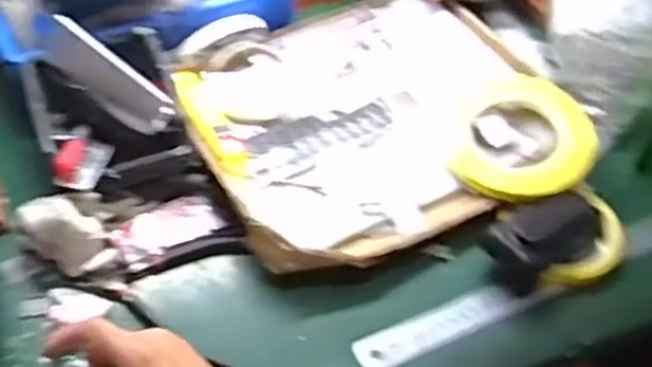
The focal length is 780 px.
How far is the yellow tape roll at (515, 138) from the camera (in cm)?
67.7
